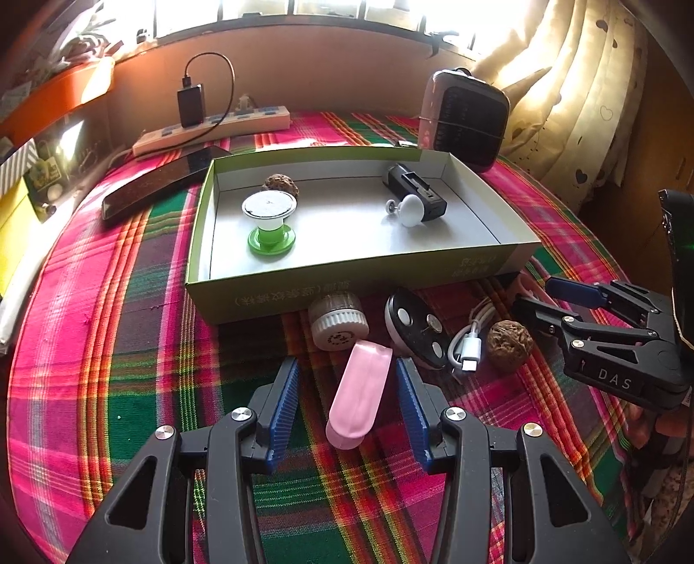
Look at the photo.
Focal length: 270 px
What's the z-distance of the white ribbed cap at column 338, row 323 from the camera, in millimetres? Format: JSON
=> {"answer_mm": 115}
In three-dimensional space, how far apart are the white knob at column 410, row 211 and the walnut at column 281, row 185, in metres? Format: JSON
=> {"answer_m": 0.10}
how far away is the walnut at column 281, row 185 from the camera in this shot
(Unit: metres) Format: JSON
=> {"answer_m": 0.18}
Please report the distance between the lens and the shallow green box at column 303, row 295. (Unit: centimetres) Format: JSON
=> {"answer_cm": 14}
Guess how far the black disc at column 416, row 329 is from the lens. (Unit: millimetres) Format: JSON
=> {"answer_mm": 121}
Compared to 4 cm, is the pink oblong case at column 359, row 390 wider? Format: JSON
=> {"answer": false}
